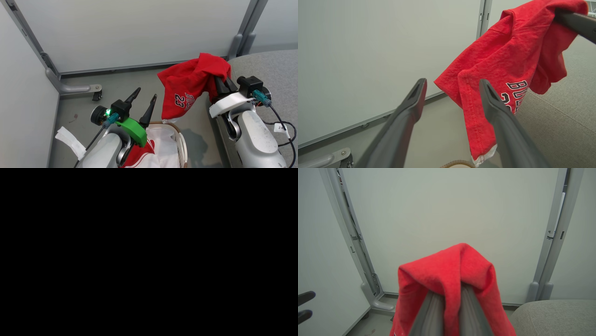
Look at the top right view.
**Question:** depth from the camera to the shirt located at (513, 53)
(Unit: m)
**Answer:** Maybe 0.164 m.

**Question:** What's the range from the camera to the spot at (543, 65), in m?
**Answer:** The camera is 0.181 m from the spot at (543, 65).

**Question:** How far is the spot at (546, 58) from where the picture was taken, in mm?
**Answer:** 173 mm, roughly.

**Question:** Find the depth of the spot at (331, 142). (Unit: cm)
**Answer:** Looks like 61.5 cm.

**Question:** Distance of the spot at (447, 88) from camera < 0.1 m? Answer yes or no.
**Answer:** No.

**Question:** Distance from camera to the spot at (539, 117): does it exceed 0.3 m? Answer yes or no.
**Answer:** Yes.

